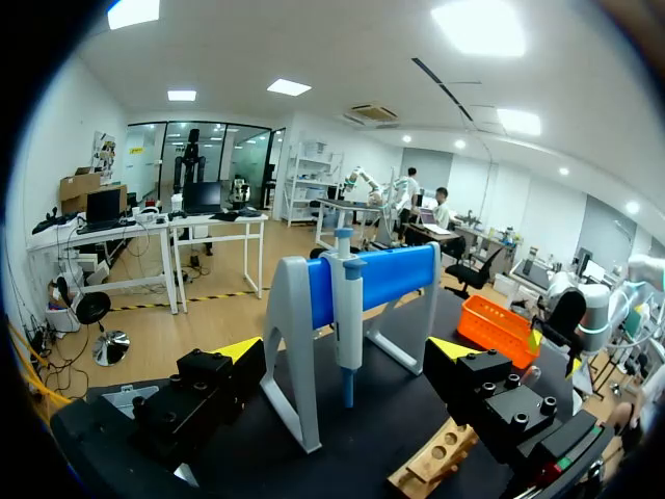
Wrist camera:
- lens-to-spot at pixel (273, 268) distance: 2.51 m
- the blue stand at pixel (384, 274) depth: 0.28 m
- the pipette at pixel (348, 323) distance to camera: 0.21 m
